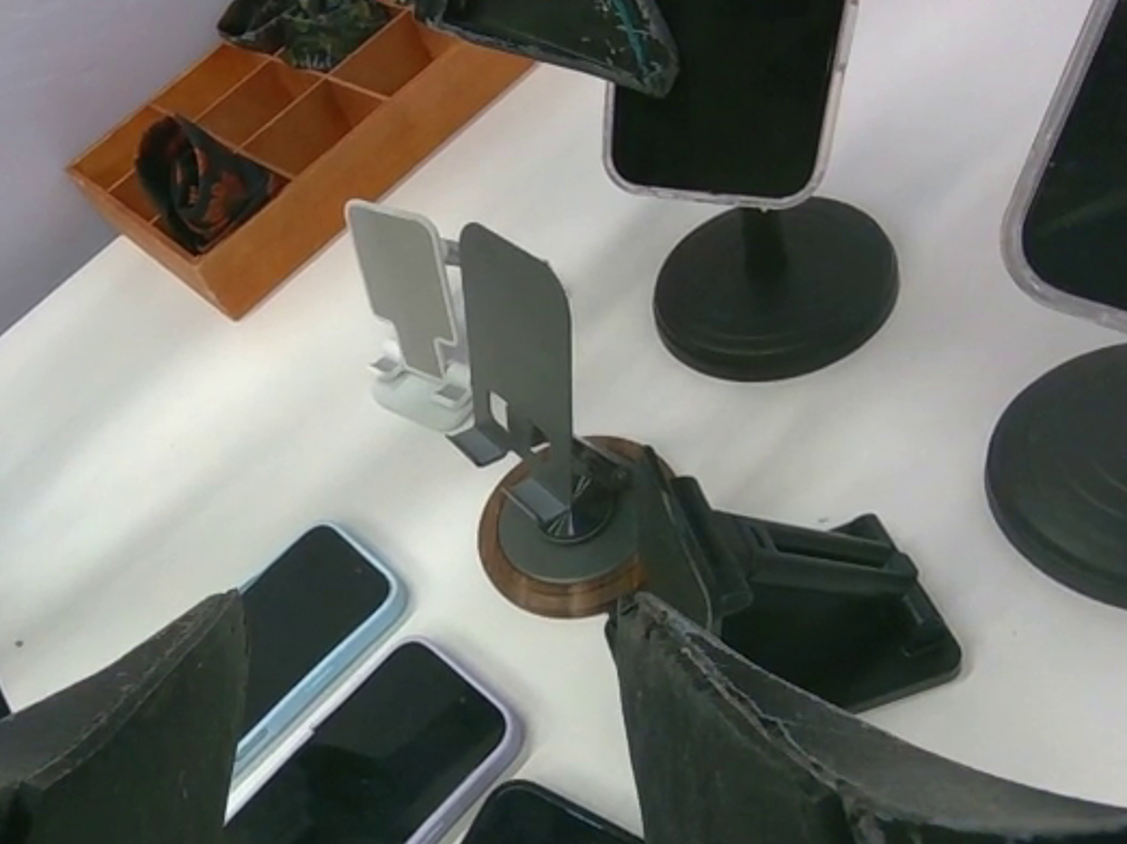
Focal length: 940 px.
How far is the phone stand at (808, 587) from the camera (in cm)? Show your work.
True span ≈ 12.6 cm
Edges: (632, 499), (959, 663)
Apparent span = √((959 − 632)² + (663 − 499)²) = 366 px
Depth = focal length × true span ÷ apparent span = 940 × 12.6 ÷ 366 = 32.4 cm
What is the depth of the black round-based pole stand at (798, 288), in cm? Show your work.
True span ≈ 10.9 cm
Edges: (654, 309), (897, 274)
Apparent span = √((897 − 654)² + (309 − 274)²) = 246 px
Depth = focal length × true span ÷ apparent span = 940 × 10.9 ÷ 246 = 41.7 cm
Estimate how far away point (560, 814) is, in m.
0.337
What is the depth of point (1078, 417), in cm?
34.3
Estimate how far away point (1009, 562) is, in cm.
33.7
